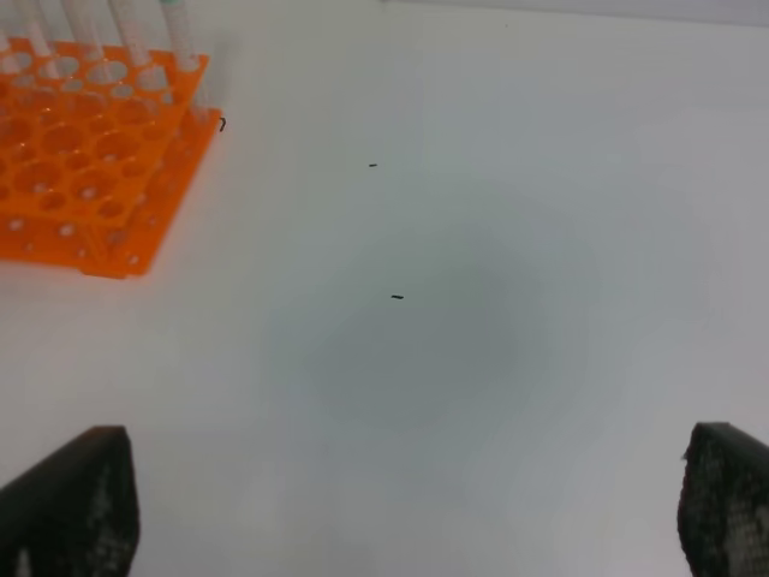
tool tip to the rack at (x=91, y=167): 42 centimeters
